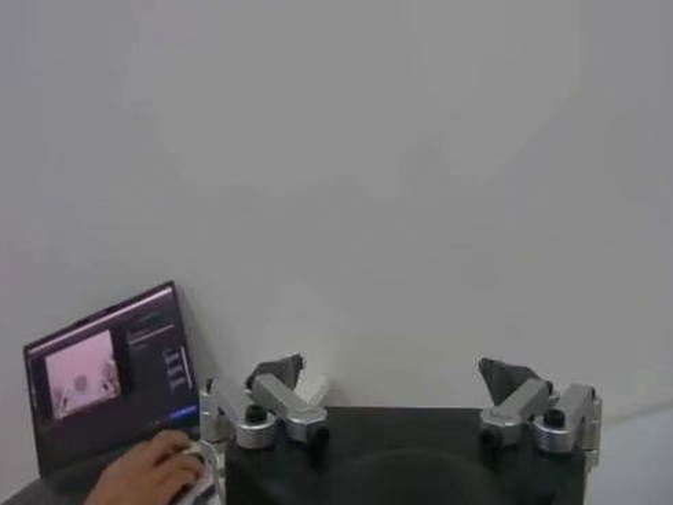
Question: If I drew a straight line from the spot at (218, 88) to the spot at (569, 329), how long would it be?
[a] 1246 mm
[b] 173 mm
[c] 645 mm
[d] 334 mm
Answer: c

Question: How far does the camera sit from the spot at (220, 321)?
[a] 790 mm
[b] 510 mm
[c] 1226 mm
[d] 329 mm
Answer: a

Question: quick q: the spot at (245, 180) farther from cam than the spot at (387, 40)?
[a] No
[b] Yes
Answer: b

